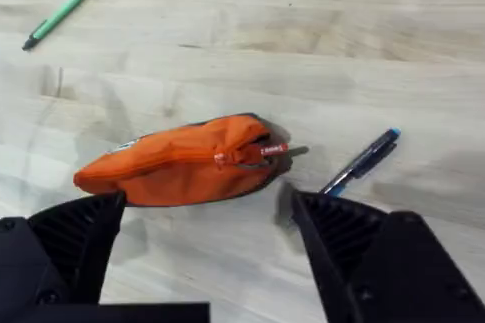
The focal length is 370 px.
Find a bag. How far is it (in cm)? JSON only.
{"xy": [199, 162], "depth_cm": 34.8}
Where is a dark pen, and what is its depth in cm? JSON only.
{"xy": [384, 145], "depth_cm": 33.8}
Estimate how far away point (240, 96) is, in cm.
41.4
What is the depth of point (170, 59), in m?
0.458
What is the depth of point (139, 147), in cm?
37.1
